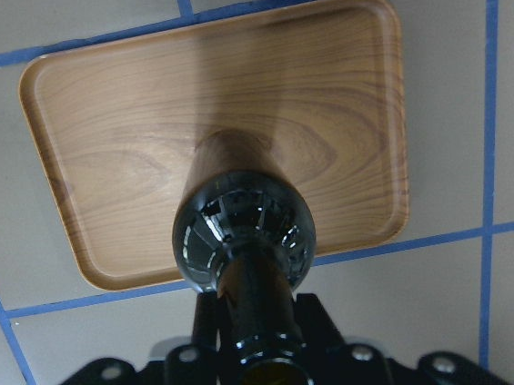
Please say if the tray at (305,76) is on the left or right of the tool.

right

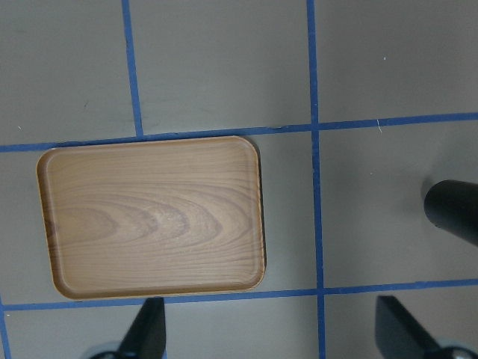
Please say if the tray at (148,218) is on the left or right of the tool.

left

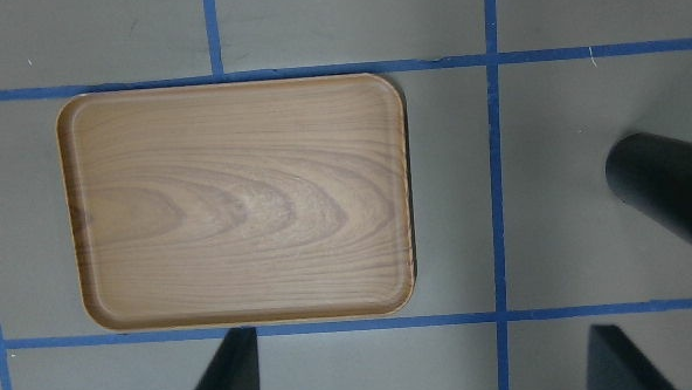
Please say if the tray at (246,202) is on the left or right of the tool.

left

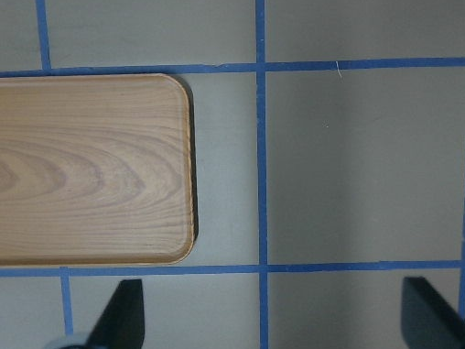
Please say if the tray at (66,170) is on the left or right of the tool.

left

